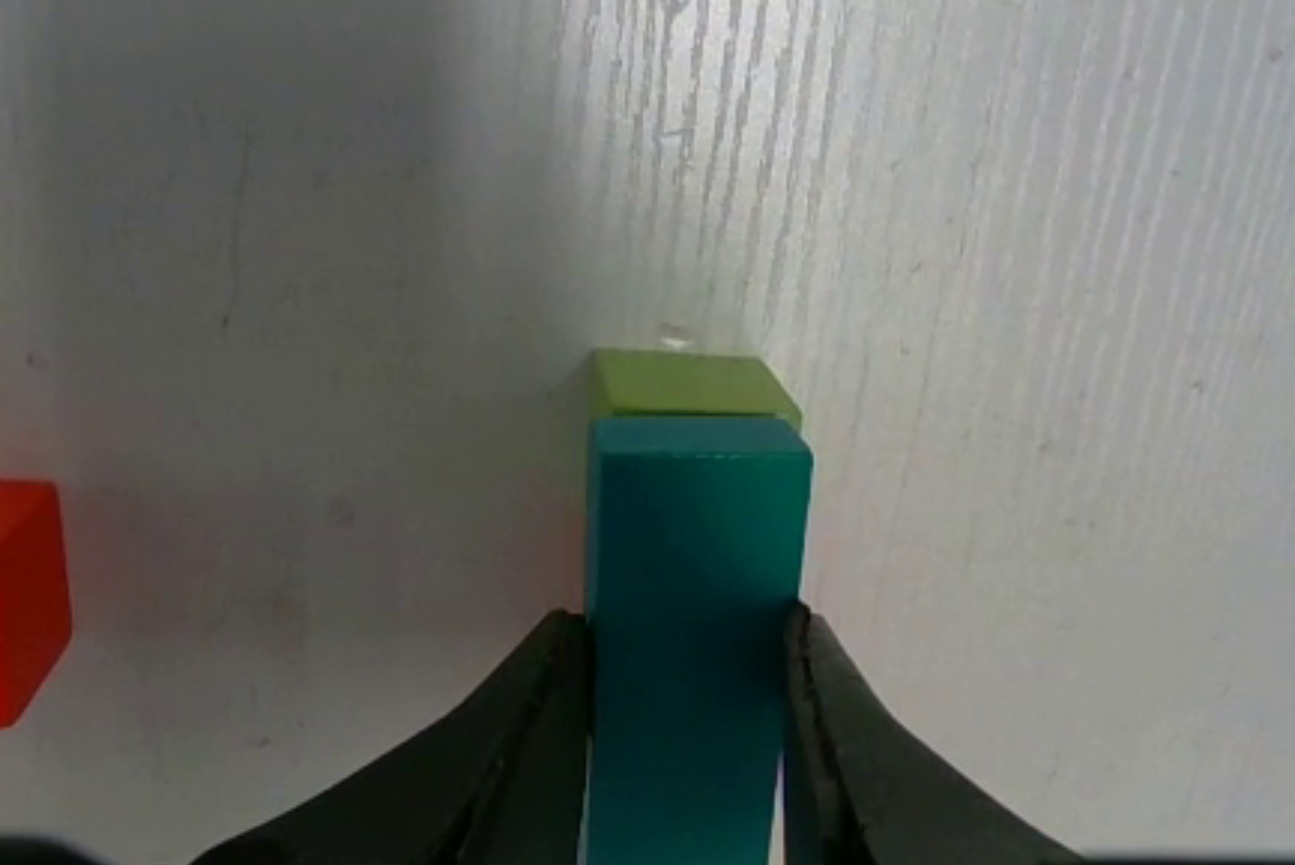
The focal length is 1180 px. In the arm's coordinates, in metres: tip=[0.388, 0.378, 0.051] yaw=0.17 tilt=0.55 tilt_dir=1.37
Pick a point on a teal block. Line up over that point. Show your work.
Teal block: pixel (695, 498)
Where the gripper would land: (690, 639)
Offset right in the image ≈ 0.000 m
Offset up in the image ≈ 0.020 m
Image right, in the arm's axes = (cos(yaw), sin(yaw)) = (cos(0.17), sin(0.17)) = (0.986, 0.169)
Image up, in the arm's axes = (-sin(yaw), cos(yaw)) = (-0.169, 0.986)
Move = offset right * image right + offset up * image up = 0.000 * (0.986, 0.169) + 0.020 * (-0.169, 0.986) = (-0.003, 0.020) m
Goal = tip + move = (0.388, 0.378) + (-0.003, 0.020) = (0.385, 0.398) m
Length of the move = sqrt((-0.003)^2 + 0.020^2) = 0.02022 m
Already lined up (within 0.02 m)? 0.02022 >= 0.02, so no
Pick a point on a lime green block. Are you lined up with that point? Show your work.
Lime green block: pixel (635, 384)
Where the gripper would land: (690, 639)
Offset right in the image ≈ -0.003 m
Offset up in the image ≈ 0.028 m
Image right, in the arm's axes = (cos(yaw), sin(yaw)) = (cos(0.17), sin(0.17)) = (0.986, 0.169)
Image up, in the arm's axes = (-sin(yaw), cos(yaw)) = (-0.169, 0.986)
Move = offset right * image right + offset up * image up = -0.003 * (0.986, 0.169) + 0.028 * (-0.169, 0.986) = (-0.008, 0.027) m
Goal = tip + move = (0.388, 0.378) + (-0.008, 0.027) = (0.380, 0.405) m
Length of the move = sqrt((-0.008)^2 + 0.027^2) = 0.028 m
Lined up (within 0.02 m)? 0.028 >= 0.02, so no
